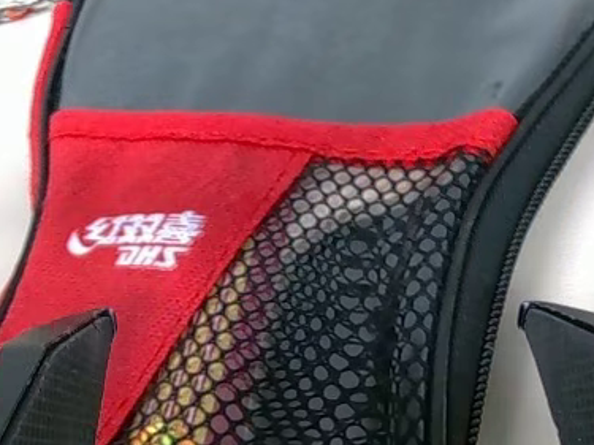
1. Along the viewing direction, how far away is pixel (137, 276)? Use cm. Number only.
14.1
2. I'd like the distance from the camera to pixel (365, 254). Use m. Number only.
0.139
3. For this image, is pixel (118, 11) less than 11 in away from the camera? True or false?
true
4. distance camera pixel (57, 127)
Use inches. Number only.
7.1
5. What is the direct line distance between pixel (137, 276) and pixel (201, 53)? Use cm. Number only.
7.7
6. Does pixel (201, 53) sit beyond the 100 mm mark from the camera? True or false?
true
